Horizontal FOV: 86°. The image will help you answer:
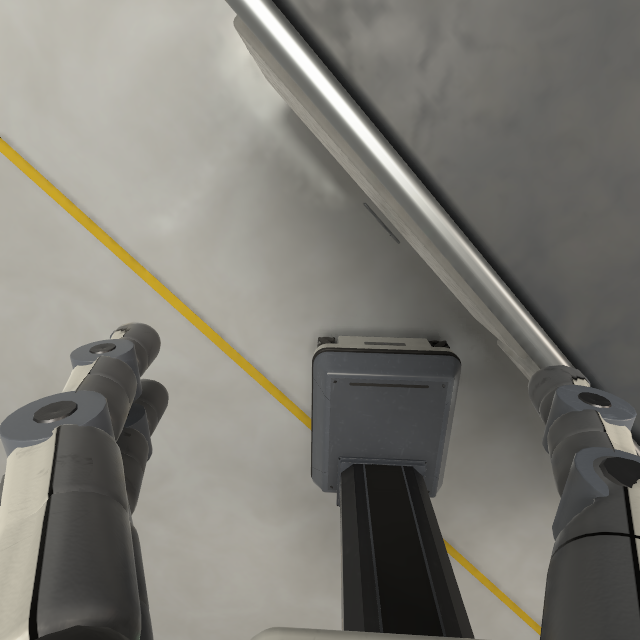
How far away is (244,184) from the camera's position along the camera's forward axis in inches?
44.93

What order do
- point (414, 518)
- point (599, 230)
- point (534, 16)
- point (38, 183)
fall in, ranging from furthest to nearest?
1. point (38, 183)
2. point (414, 518)
3. point (599, 230)
4. point (534, 16)

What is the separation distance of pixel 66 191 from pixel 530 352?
1457 millimetres

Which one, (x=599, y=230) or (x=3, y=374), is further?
(x=3, y=374)

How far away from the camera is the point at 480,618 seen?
5.802ft

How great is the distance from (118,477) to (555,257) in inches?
11.40

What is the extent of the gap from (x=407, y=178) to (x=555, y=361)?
0.587ft

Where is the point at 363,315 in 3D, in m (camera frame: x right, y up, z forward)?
(0.160, 0.017, 1.268)

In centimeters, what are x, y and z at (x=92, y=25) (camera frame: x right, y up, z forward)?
(-67.4, 87.3, 101.9)

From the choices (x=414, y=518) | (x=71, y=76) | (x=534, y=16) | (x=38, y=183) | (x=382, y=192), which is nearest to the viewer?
(x=534, y=16)

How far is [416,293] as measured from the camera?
48.41 inches

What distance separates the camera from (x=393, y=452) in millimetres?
1144

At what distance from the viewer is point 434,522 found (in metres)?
0.963

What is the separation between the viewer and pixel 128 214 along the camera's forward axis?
1.195 m

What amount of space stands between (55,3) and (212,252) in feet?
2.688

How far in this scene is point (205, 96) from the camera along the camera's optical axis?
106.3cm

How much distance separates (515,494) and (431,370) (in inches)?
35.30

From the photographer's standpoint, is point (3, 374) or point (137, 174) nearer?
point (137, 174)

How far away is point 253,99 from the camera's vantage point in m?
1.059

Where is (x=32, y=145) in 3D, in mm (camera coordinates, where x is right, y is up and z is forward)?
(-951, 578, 1138)

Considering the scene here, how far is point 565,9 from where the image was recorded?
203mm

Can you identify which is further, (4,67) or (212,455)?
(212,455)

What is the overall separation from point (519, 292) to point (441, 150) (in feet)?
0.394
